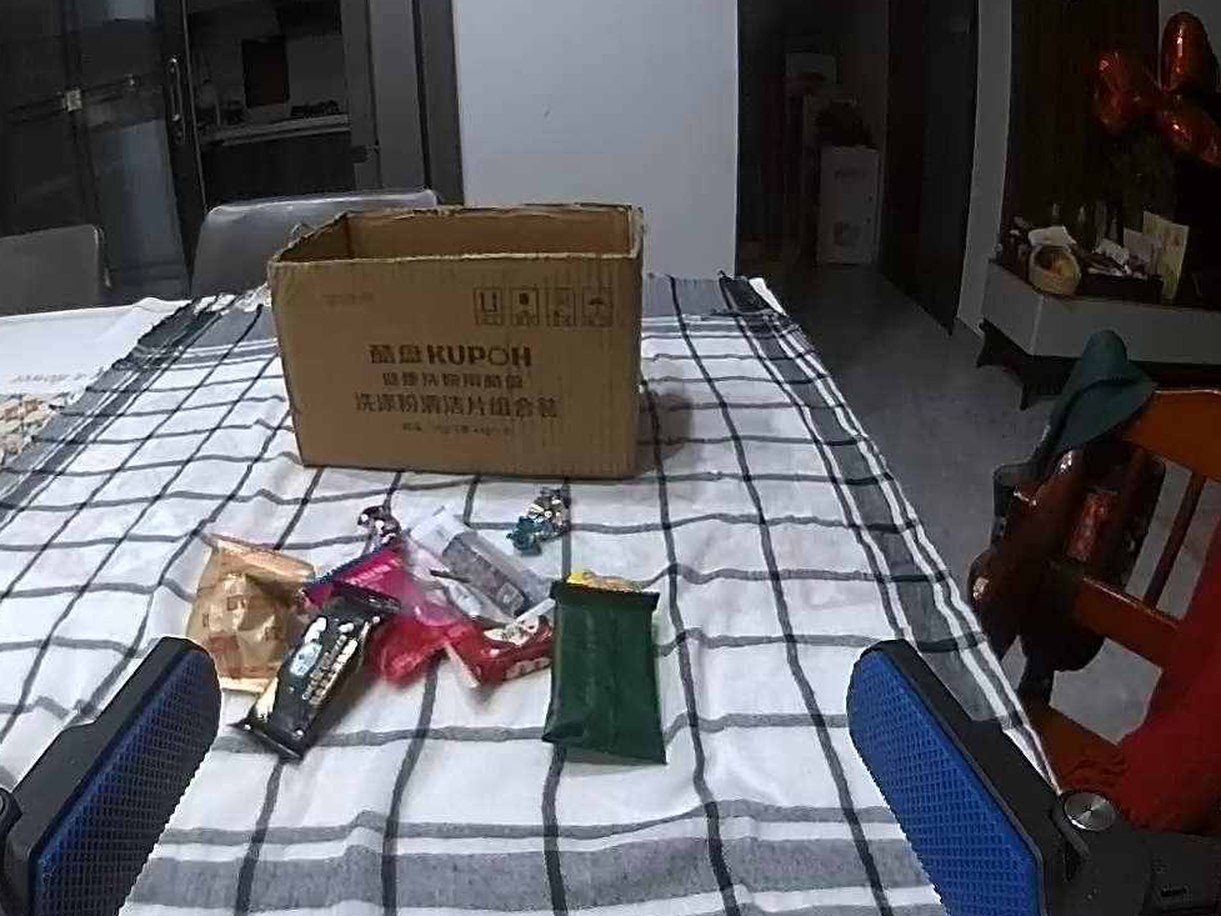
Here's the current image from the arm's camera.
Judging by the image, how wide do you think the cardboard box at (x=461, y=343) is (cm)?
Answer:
23.2 cm
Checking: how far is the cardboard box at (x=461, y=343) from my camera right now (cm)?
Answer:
46.3 cm
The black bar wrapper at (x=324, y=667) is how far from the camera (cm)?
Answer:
32.5 cm
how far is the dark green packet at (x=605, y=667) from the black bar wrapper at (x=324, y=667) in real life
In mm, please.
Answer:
125 mm
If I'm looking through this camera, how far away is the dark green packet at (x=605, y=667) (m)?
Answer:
0.321 m
